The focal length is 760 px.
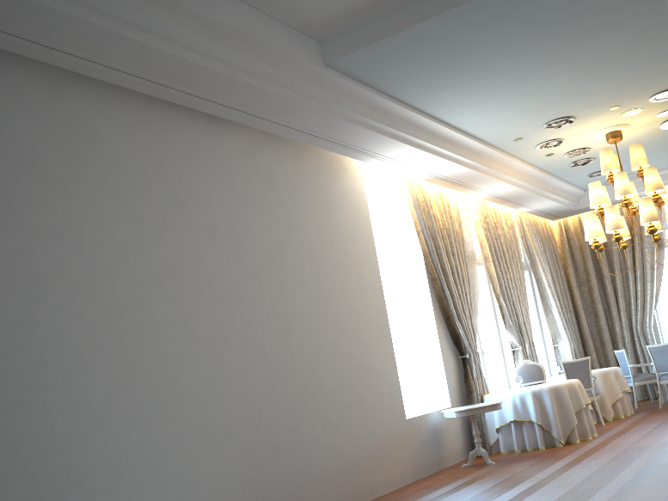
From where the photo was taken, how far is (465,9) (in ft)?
21.9

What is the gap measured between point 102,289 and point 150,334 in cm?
58

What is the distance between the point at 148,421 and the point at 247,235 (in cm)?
233

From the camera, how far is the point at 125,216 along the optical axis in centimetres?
644

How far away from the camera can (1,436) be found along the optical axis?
16.6 ft

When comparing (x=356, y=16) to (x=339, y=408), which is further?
(x=339, y=408)

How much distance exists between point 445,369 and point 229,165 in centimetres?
478

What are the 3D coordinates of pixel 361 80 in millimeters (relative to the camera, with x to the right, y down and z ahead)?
(282, -1732, 7845)

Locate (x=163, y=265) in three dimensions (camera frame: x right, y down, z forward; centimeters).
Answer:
(-148, 13, 667)

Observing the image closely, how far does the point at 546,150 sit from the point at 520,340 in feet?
11.4

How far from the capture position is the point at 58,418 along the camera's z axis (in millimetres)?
5431

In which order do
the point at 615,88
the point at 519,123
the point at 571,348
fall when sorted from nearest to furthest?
the point at 615,88 → the point at 519,123 → the point at 571,348

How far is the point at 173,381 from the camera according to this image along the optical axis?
6.43 meters

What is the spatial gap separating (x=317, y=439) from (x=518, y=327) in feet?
20.8

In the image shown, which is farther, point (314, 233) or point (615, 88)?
point (615, 88)

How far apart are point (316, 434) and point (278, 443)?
0.65m

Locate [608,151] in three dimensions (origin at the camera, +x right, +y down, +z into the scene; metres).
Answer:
(3.94, -1.42, 10.90)

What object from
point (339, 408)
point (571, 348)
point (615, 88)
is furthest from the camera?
point (571, 348)

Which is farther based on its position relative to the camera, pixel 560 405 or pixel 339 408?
pixel 560 405

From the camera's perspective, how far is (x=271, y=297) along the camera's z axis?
7.83 m

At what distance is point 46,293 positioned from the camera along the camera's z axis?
18.4 feet

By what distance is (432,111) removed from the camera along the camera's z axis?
29.8ft

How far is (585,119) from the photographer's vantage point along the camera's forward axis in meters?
10.4
